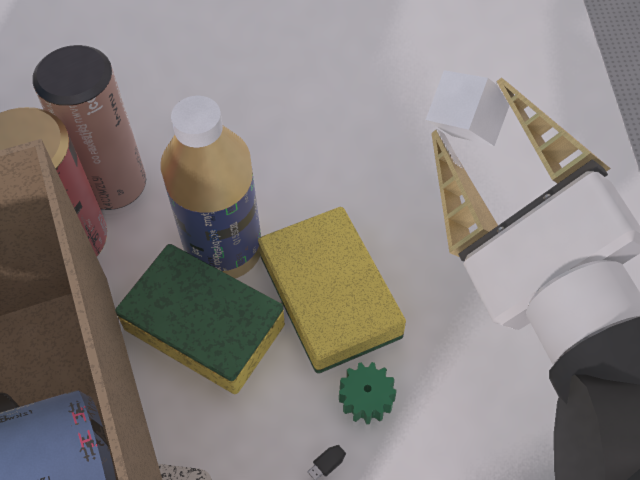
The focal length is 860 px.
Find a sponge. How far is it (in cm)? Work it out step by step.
Pixel: (331, 289)
Opposite edges: (301, 221), (364, 354)
Span in the image = √((364 - 301)² + (354 - 221)²) = 147 px
Real span ≈ 10.9 cm
Depth = focal length · real span / span in the image = 860 · 10.9 / 147 = 63.8 cm
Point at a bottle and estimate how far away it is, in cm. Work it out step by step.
Pixel: (211, 188)
Opposite edges: (168, 194), (253, 181)
Span in the image = √((253 - 168)² + (194 - 181)²) = 86 px
Real span ≈ 5.6 cm
Depth = focal length · real span / span in the image = 860 · 5.6 / 86 = 56.0 cm
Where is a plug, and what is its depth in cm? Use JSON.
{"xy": [327, 462], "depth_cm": 56.3}
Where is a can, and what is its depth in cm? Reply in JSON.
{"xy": [93, 121], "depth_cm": 58.1}
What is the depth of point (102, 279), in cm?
60.0
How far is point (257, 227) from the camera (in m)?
0.620
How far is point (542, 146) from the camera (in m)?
0.513
